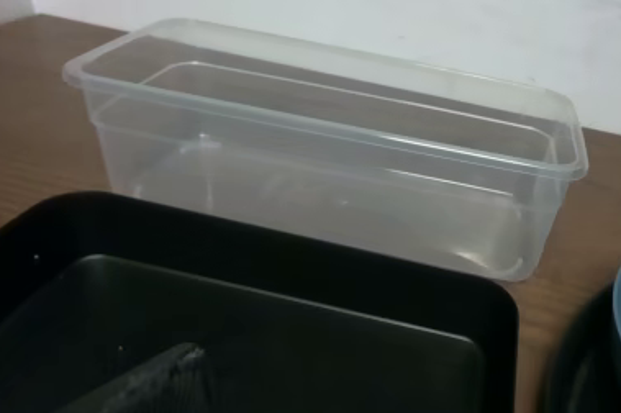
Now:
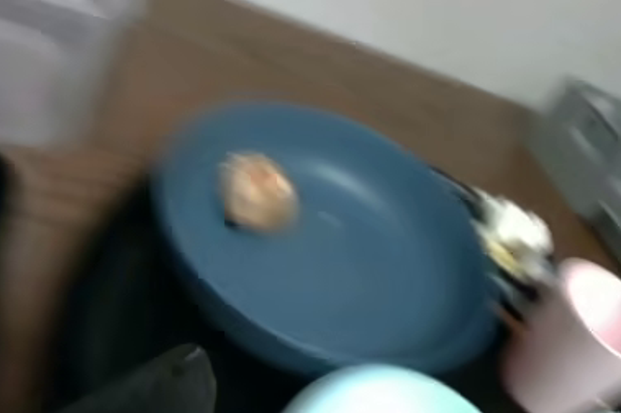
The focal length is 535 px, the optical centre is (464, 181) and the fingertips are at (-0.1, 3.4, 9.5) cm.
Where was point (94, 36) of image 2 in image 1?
[542, 192]
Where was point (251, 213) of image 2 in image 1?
out of view
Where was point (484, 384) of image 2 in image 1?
out of view
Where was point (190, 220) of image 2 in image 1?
out of view
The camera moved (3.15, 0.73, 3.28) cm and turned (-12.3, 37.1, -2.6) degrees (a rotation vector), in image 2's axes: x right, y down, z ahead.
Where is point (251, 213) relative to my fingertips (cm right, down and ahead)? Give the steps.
Same point in image 1: out of view, so can't triangulate
Estimated depth ≈ 30.2 cm
Right of the camera = (x - centre x) × depth / focal length = (251 - 464) × 30.2 / 535 = -12.0 cm
Down from the camera = (y - centre y) × depth / focal length = (213 - 181) × 30.2 / 535 = 1.8 cm
Offset = (right, down, depth) - fingertips = (-12.0, 1.8, 30.2) - (-0.1, 3.4, 9.5) = (-11.9, -1.6, 20.7) cm
Between the fingers? no
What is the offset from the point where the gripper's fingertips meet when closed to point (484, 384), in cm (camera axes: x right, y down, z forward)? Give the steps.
Same point in image 1: out of view, so can't triangulate
Estimated depth ≈ 33.4 cm
Right of the camera = (x - centre x) × depth / focal length = (484 - 464) × 33.4 / 535 = 1.2 cm
Down from the camera = (y - centre y) × depth / focal length = (384 - 181) × 33.4 / 535 = 12.7 cm
Offset = (right, down, depth) - fingertips = (1.2, 12.7, 33.4) - (-0.1, 3.4, 9.5) = (1.3, 9.3, 23.9) cm
Between the fingers? no
